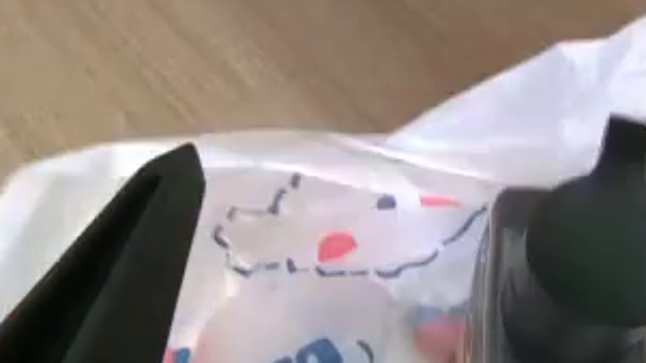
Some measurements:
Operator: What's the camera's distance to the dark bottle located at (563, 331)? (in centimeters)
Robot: The depth is 12.7 cm.
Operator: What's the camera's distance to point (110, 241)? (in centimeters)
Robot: The depth is 9.9 cm.
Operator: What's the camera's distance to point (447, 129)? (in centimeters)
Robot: The depth is 17.9 cm.
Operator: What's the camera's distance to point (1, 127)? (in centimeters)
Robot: The depth is 31.3 cm.
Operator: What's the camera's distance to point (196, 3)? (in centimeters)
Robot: The depth is 34.0 cm.
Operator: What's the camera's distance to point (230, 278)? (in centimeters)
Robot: The depth is 21.7 cm.
